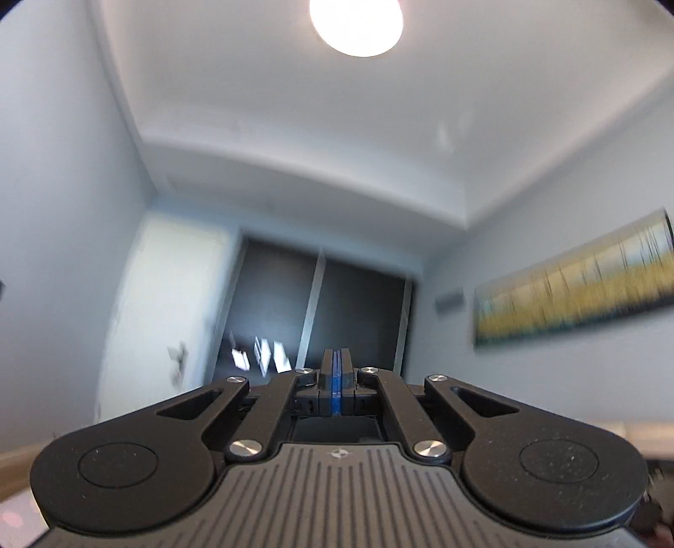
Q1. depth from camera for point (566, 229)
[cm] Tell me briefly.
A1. The distance from the camera to point (566, 229) is 138.2 cm.

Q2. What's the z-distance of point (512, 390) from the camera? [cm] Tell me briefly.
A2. From where the picture was taken, point (512, 390) is about 153.8 cm away.

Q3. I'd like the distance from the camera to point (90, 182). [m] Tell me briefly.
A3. The depth of point (90, 182) is 1.548 m.

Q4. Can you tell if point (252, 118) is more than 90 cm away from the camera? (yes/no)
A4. yes

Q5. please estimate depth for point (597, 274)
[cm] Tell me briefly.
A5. In camera coordinates, point (597, 274) has a depth of 112.9 cm.

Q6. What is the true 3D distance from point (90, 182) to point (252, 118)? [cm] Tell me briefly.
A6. As the crow flies, point (90, 182) to point (252, 118) is 127.1 cm.

